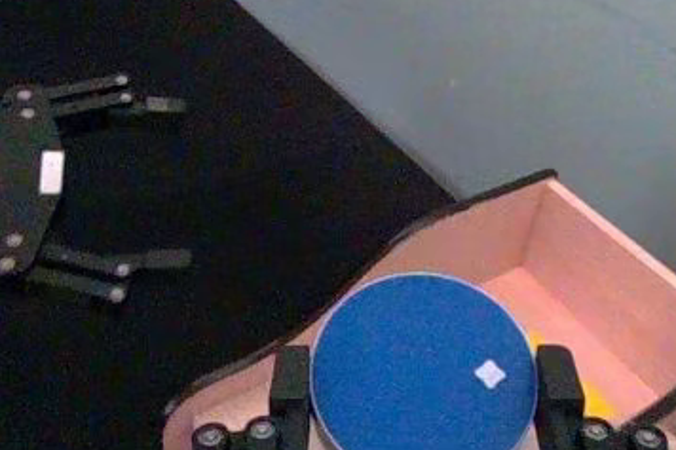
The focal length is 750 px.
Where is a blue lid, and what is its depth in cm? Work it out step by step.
Location: (424, 371)
Edge pixels: (312, 379), (534, 379)
Apparent size = 534 - 312 = 222 px
Real size ~ 4.5 cm
Depth = focal length * real size / apparent size = 750 * 4.5 / 222 = 15.2 cm
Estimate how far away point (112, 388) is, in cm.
37.9
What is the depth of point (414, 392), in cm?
15.1
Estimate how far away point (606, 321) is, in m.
0.330
